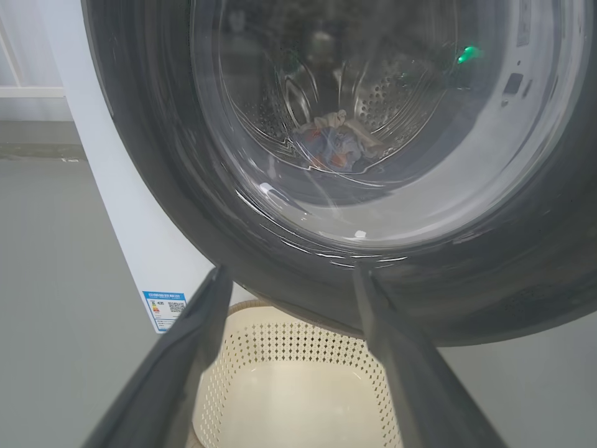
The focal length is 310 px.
which one closer to camera, the spot at pixel (102, 356) or the spot at pixel (44, 140)?
A. the spot at pixel (102, 356) B. the spot at pixel (44, 140)
Answer: A
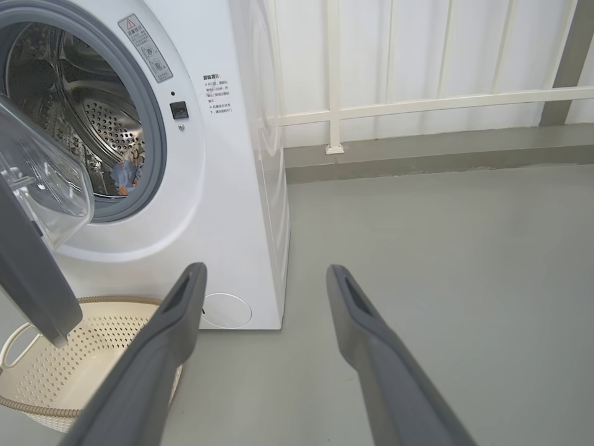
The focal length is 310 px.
which one closer to camera, the spot at pixel (269, 259) or the spot at pixel (428, 166)?
A. the spot at pixel (428, 166) B. the spot at pixel (269, 259)
Answer: B
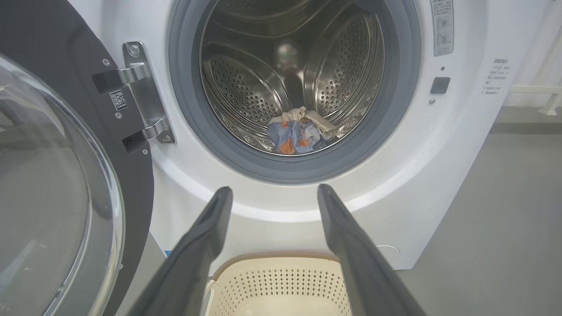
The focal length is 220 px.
which one closer to camera, the spot at pixel (286, 239) or the washing machine door located at (57, 184)?
A. the washing machine door located at (57, 184) B. the spot at pixel (286, 239)
Answer: A
